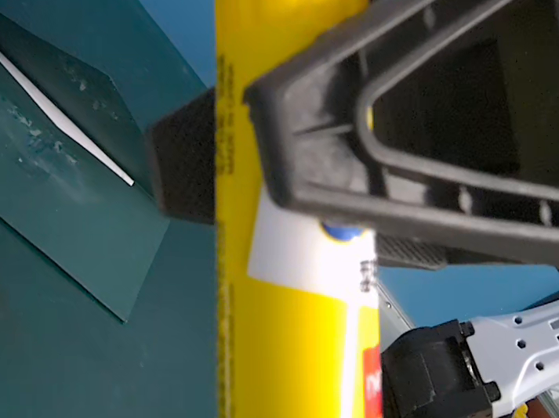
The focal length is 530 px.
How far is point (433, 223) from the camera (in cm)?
7.6
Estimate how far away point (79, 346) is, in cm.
30.5
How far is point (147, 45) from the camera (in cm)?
53.8
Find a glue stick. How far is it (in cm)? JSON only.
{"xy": [292, 390], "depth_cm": 7.4}
